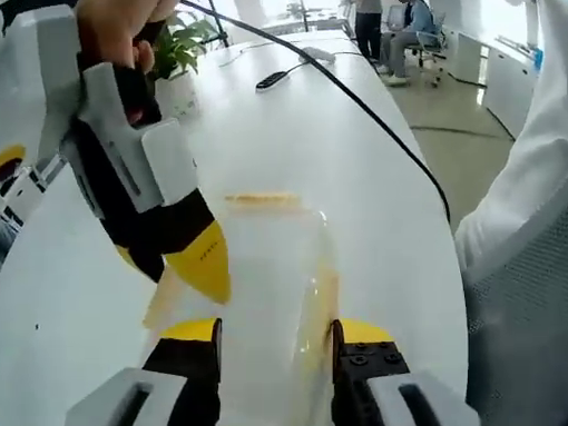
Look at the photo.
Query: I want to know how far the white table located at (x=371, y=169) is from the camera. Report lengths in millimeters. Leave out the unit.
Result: 288
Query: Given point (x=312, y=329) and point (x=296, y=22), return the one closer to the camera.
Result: point (x=312, y=329)
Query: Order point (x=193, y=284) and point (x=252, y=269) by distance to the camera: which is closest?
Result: point (x=193, y=284)
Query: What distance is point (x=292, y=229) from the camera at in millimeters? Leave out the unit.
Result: 250
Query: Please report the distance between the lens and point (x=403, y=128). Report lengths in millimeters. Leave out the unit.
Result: 339
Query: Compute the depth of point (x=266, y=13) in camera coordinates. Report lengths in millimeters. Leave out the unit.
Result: 2743
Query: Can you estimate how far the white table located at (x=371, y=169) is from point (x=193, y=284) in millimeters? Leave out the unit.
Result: 258
